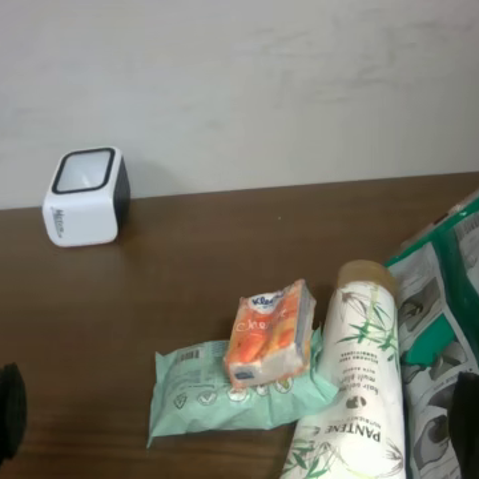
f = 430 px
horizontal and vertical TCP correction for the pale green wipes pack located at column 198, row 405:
Left: 1.8 centimetres, down: 13.2 centimetres.
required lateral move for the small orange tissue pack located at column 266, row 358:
Right.
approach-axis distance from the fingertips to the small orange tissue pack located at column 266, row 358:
12.7 centimetres.
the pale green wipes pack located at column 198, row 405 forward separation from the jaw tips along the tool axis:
12.6 centimetres.
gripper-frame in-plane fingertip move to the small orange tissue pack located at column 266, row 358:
Right: 2.3 centimetres, down: 9.6 centimetres.
